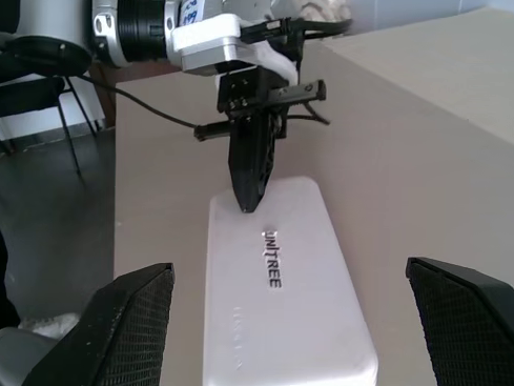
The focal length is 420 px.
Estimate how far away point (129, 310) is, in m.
0.073
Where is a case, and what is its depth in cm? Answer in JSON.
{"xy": [291, 356], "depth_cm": 21.8}
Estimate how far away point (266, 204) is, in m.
0.323
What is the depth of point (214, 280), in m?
0.267
